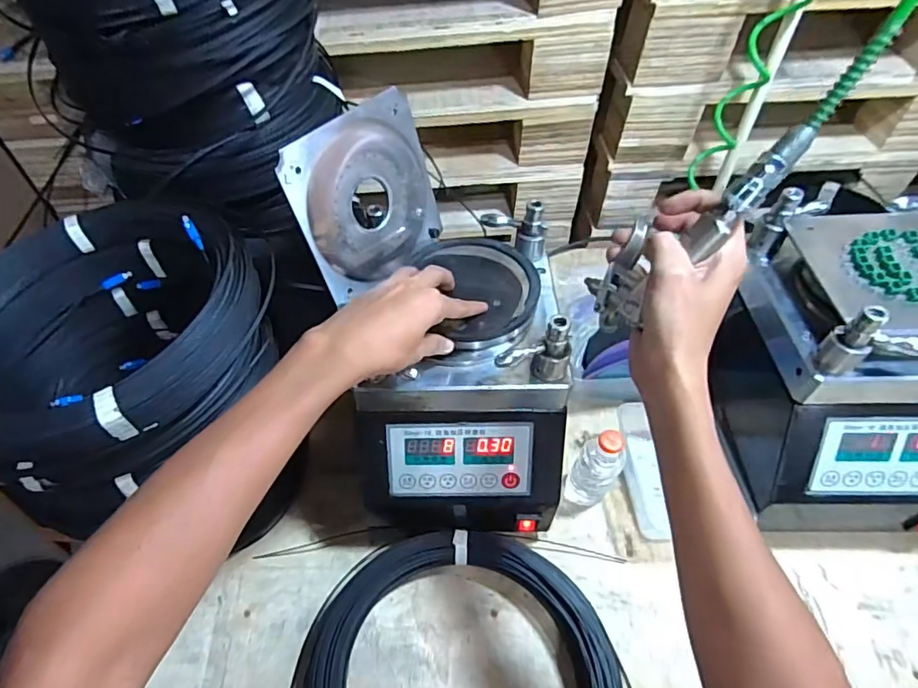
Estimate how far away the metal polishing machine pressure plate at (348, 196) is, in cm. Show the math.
Edge pixels: (335, 117), (404, 267)
Real size ≈ 17.2 cm
Size in the image = √((404 − 335)² + (267 − 117)²) = 165 px
Focal length ≈ 530 px
Distance = focal length × real size ÷ size in the image = 530 × 17.2 ÷ 165 = 55.2 cm
